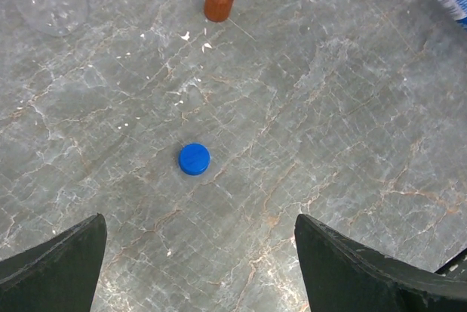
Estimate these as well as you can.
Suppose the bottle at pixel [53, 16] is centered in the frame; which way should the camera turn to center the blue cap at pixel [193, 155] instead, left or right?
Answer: right
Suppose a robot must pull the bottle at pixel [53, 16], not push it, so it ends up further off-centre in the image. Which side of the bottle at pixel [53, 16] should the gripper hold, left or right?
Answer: left
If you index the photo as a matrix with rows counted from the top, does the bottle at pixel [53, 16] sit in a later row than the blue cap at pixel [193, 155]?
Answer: no
